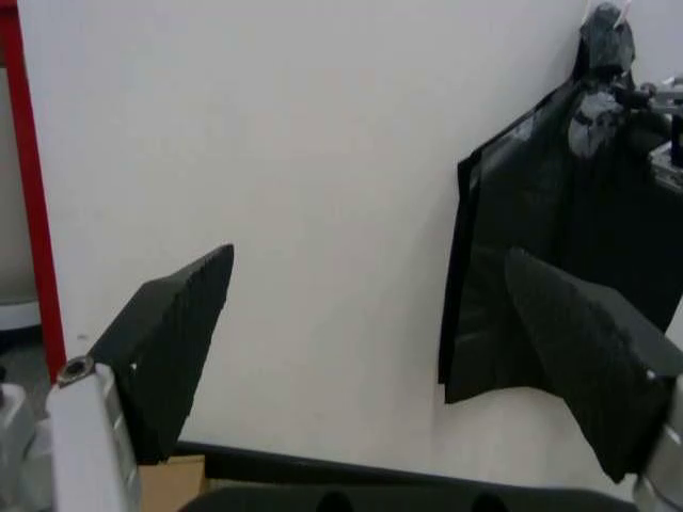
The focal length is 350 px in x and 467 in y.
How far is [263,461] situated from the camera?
600 millimetres

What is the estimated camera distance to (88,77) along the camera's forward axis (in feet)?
1.515

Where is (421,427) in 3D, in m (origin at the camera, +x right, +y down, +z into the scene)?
(0.134, 0.212, 0.583)

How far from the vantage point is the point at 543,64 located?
0.453 meters

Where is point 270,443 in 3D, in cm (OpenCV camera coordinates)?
(-12.2, 23.8, 59.8)

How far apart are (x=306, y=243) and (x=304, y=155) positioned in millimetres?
96

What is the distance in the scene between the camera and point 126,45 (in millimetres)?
452

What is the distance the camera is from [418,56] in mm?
453

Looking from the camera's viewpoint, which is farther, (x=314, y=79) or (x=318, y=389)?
(x=318, y=389)

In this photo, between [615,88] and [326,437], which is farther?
[326,437]

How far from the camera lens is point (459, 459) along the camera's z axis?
597 mm

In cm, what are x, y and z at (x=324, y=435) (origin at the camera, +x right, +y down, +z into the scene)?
(-2.8, 22.6, 59.0)

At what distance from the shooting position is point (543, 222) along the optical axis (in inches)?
18.37

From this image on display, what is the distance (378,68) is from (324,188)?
139mm

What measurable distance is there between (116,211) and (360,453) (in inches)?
18.96

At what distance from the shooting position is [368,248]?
20.20 inches

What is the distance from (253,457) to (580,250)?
0.561 m

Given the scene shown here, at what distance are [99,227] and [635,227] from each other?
750mm

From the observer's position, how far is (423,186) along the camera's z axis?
19.34 inches

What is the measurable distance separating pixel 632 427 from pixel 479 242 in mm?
412
